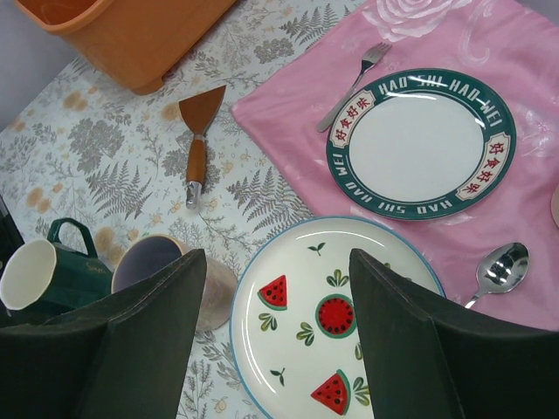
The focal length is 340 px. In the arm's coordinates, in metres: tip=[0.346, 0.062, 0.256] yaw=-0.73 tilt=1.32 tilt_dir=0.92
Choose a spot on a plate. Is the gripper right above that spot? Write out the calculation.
Plate: pixel (422, 143)
Spot straight below the gripper: (347, 320)
Gap right in the image ≈ 0.100 m
Gap up in the image ≈ 0.196 m
Image right, in the arm's axes = (cos(yaw), sin(yaw)) = (cos(-0.73), sin(-0.73)) = (0.745, -0.667)
Image up, in the arm's axes = (-sin(yaw), cos(yaw)) = (0.667, 0.745)
Move = gap right × image right + gap up × image up = 0.100 × (0.745, -0.667) + 0.196 × (0.667, 0.745) = (0.205, 0.079) m
New position = tip + move = (0.346, 0.062) + (0.205, 0.079) = (0.551, 0.141) m
Distance to move = √(0.205² + 0.079²) = 0.220 m
Lined up (within 0.02 m)? 0.220 ≥ 0.02, so no
